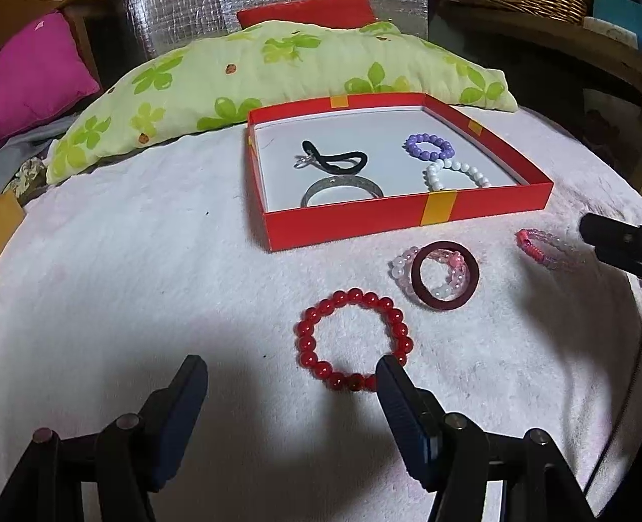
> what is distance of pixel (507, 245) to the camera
approximately 21 centimeters
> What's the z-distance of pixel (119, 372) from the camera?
approximately 15 centimeters
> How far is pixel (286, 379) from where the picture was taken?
approximately 15 centimeters
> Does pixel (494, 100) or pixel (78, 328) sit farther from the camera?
pixel (494, 100)
